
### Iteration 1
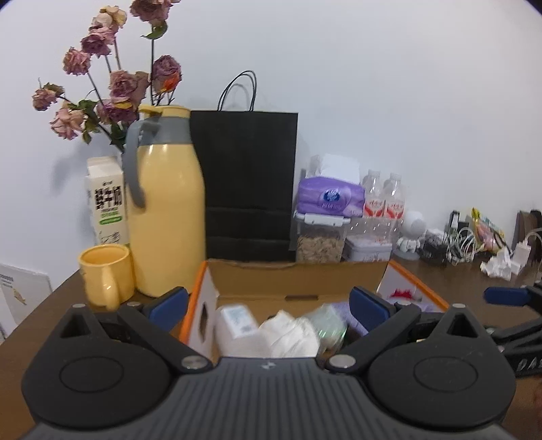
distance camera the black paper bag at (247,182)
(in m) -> 0.504
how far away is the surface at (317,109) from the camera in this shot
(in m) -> 0.572
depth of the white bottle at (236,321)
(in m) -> 0.258
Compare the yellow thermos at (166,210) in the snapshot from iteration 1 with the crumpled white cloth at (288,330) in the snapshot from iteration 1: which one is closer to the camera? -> crumpled white cloth

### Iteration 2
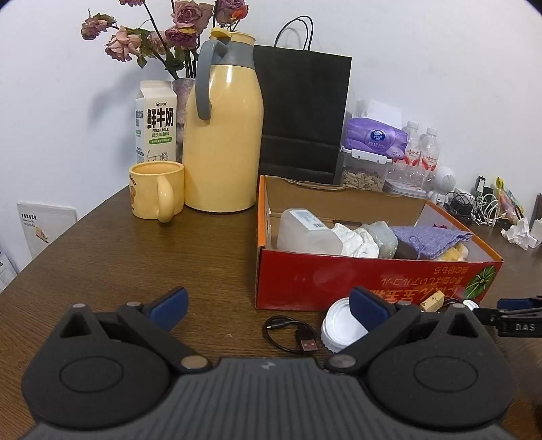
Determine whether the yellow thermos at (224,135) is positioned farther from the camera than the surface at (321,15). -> Nope.
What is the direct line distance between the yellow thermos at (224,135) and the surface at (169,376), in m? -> 0.372
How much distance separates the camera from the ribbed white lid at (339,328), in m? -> 0.199
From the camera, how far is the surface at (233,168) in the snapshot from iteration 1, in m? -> 0.497
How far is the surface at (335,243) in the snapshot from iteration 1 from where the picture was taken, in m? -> 0.524
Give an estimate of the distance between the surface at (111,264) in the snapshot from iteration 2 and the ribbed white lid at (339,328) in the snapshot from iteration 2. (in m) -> 0.268
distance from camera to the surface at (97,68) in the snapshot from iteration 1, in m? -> 0.481
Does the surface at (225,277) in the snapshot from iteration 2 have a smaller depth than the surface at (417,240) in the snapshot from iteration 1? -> Yep.
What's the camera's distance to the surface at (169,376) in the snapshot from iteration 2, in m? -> 0.052
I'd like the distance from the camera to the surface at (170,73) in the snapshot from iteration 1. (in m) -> 0.356
